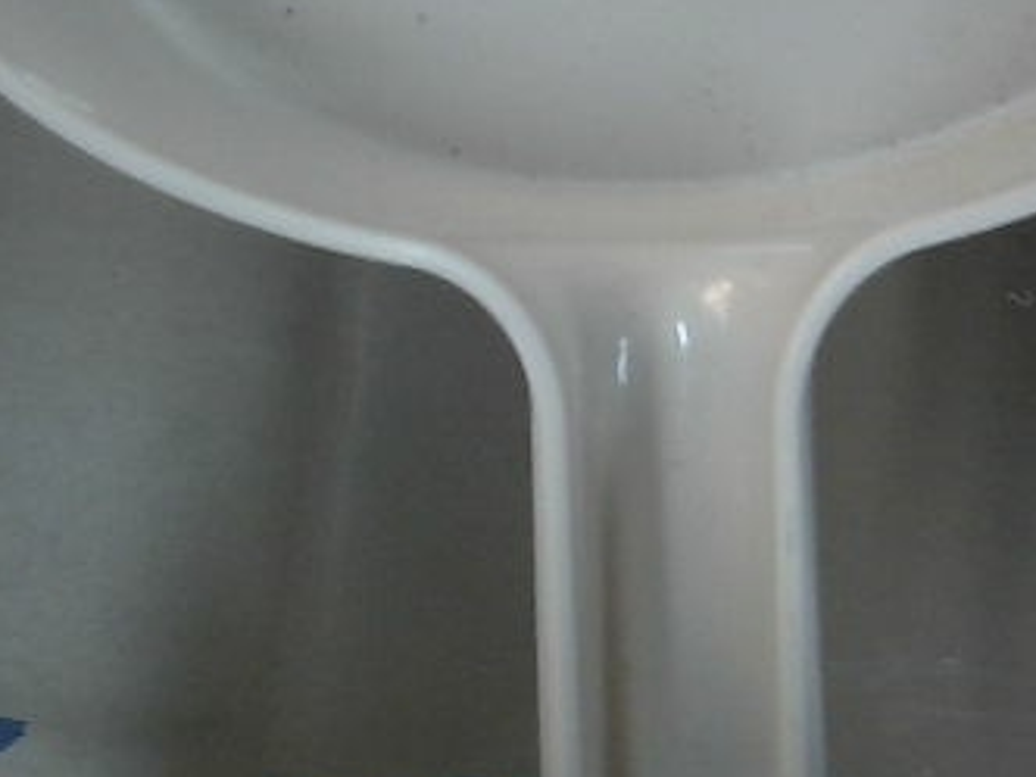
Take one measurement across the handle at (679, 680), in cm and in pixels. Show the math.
Physical span ≈ 2.9 cm
Endpoints: (541, 681), (819, 679)
Apparent span = √((819 − 541)² + (681 − 679)²) = 278 px
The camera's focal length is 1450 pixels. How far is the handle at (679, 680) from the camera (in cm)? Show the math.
Depth = focal length × physical span ÷ apparent span = 1450 × 2.9 ÷ 278 = 15.1 cm
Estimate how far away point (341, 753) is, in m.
0.284
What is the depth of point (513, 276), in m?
0.161
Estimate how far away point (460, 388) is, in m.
0.278
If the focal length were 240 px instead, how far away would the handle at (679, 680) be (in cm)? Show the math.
Depth = focal length × physical span ÷ apparent span = 240 × 2.9 ÷ 278 = 2.5 cm
